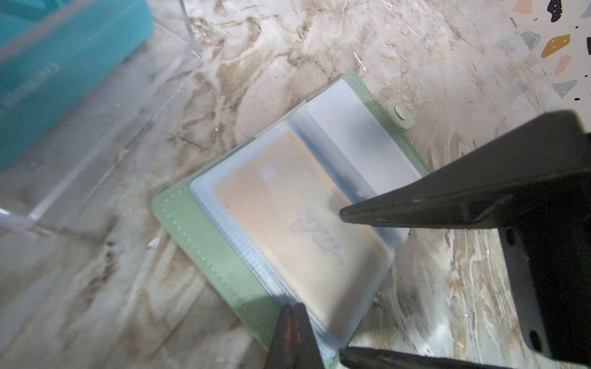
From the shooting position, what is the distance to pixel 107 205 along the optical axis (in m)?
0.084

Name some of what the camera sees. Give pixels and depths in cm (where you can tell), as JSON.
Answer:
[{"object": "tan-gold card", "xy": [281, 226], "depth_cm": 10.3}, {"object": "marble bench", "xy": [321, 41], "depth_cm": 17.4}, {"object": "card holder", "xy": [201, 256], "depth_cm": 8.8}, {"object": "teal card", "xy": [54, 58], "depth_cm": 7.6}, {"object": "clear stand", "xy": [172, 83]}]

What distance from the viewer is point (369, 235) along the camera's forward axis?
0.123 meters

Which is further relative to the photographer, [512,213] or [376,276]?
[376,276]

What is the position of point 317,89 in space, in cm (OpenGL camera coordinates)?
(1.5, 6.1, -15.5)

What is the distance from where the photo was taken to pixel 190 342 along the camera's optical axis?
0.081 metres

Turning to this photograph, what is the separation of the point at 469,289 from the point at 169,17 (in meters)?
0.251

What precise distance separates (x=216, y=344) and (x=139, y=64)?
0.406 feet

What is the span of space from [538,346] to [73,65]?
0.687ft

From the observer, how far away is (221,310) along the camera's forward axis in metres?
0.088

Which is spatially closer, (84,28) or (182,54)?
(84,28)

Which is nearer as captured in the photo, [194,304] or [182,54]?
[194,304]

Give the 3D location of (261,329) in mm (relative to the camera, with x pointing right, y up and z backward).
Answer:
(-14, -57, -88)

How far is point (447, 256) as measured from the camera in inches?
6.12

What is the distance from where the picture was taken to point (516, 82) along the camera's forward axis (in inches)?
13.33

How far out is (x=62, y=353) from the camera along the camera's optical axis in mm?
67

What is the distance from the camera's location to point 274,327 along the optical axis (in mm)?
90

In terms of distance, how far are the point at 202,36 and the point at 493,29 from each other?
0.473 meters
